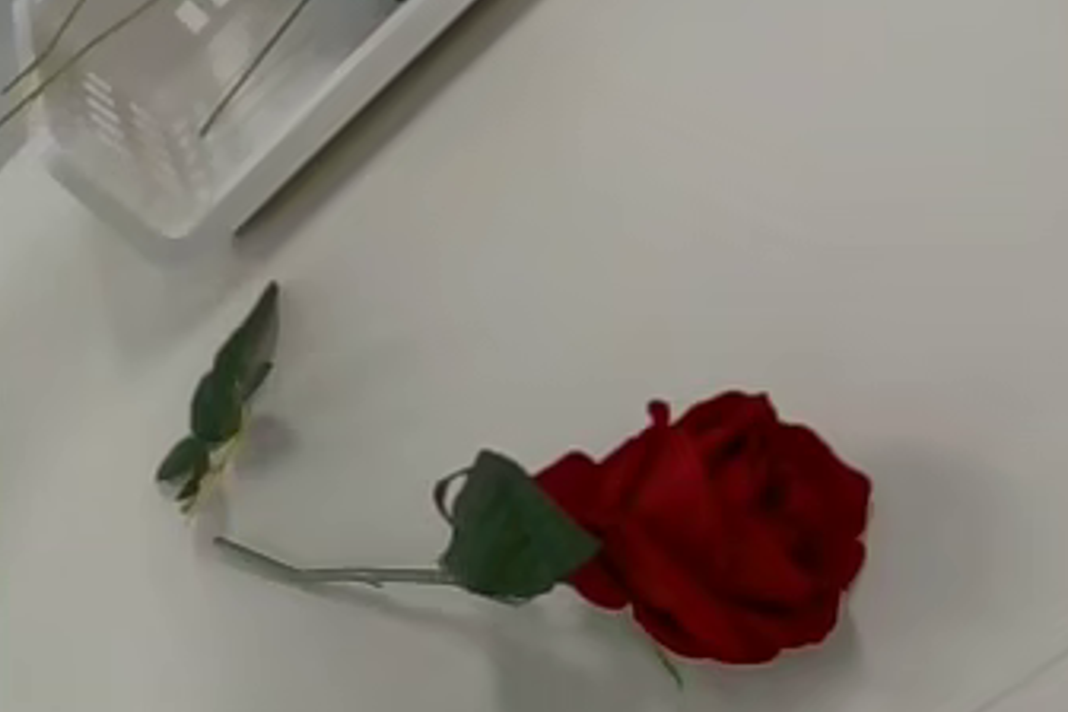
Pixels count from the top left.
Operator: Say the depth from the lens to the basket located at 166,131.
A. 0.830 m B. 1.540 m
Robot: A.
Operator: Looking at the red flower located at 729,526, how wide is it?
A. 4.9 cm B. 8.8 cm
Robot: B.
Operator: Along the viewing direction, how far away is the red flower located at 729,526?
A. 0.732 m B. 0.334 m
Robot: B.
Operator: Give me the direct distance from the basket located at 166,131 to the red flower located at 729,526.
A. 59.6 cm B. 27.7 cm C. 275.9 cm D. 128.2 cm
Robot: A.
